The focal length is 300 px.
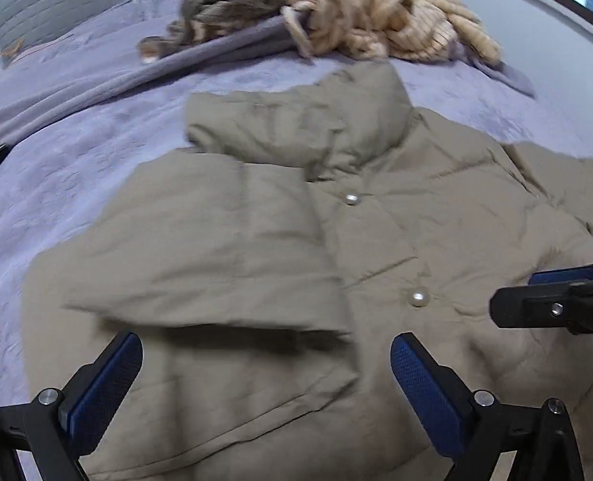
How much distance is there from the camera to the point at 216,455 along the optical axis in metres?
0.128

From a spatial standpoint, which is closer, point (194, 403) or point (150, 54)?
point (194, 403)

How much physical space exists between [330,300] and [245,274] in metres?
0.049

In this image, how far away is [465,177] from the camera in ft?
0.855

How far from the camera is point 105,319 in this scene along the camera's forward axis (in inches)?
6.35

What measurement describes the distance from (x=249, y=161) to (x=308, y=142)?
53mm

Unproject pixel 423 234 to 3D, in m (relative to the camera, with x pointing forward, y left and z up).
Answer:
(0.230, -0.105, 0.005)

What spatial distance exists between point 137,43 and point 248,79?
395 mm

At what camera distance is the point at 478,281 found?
0.198 meters

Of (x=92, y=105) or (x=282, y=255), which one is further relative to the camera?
(x=92, y=105)

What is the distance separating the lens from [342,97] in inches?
10.85

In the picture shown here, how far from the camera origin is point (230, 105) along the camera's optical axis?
0.245 m

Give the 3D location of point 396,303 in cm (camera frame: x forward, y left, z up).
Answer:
(19.3, -6.9, -4.3)

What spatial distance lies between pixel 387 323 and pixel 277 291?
81mm

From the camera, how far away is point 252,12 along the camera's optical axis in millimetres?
377

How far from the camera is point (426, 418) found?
7.6 cm

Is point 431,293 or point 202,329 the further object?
point 431,293

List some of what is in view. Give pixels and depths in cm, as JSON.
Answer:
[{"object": "bed", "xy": [68, 169], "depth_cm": 27.9}]
